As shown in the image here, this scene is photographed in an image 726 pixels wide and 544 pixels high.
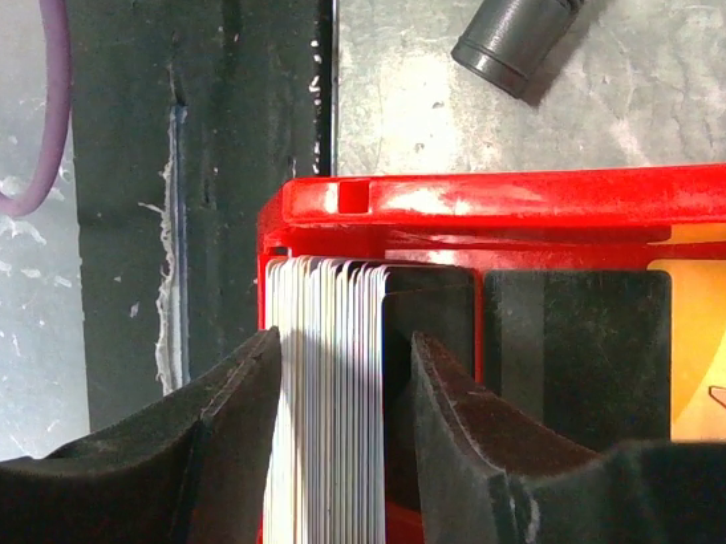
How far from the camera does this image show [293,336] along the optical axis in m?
0.14

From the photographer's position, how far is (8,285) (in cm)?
28.0

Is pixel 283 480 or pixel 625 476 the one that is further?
pixel 283 480

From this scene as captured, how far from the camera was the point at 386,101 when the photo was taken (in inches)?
7.72

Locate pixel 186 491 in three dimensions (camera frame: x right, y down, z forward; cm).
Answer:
(-2.2, 2.8, 7.2)

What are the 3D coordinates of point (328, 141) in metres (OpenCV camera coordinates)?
(-0.012, -0.047, 0.206)

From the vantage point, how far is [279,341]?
14.2 cm

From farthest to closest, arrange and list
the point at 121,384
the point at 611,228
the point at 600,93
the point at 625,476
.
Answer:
the point at 121,384 > the point at 600,93 > the point at 611,228 > the point at 625,476

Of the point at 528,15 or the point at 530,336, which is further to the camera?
the point at 530,336

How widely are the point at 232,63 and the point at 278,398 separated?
5.36 inches

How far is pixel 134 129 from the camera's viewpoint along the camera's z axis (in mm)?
236

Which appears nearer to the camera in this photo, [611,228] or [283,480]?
[611,228]

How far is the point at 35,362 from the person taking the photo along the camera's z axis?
0.28 meters

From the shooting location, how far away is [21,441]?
29.0cm

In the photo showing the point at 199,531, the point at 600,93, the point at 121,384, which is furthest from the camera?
the point at 121,384

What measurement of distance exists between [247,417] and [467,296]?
88mm

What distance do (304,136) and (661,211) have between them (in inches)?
5.41

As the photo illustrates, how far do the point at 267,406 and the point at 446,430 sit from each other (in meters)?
0.05

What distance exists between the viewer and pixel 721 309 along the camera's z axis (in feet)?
0.51

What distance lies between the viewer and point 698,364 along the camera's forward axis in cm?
15.8

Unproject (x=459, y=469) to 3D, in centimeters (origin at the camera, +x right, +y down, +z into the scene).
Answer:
(1.1, 2.2, 6.5)

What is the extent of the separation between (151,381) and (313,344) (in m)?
0.13

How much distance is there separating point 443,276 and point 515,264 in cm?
2.8
